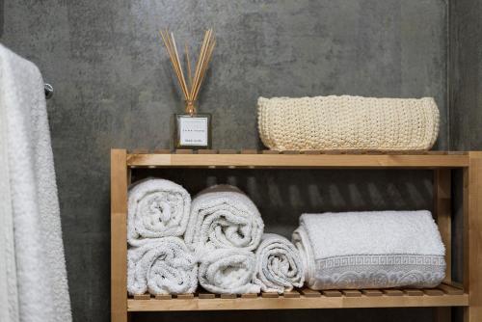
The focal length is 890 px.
- The lower shelf at (304, 299) — real length? (in m) Just the number.
= 0.59
- distance the cream knitted basket at (348, 122) and the reed diffuser at (190, 90)
(in m) Just the number.
= 0.32
- Can u tell how long the cream knitted basket is
(in m) Just the number.
= 0.32
